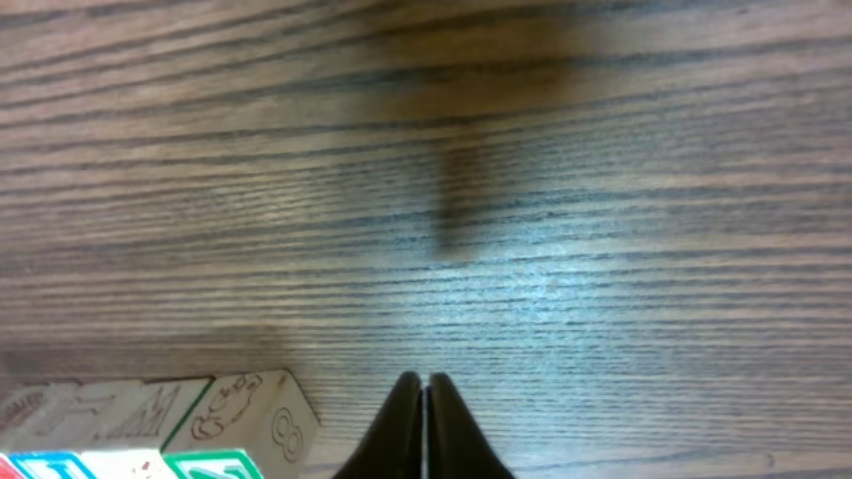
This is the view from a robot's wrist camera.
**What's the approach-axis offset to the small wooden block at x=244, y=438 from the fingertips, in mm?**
16

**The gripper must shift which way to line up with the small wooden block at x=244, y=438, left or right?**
left

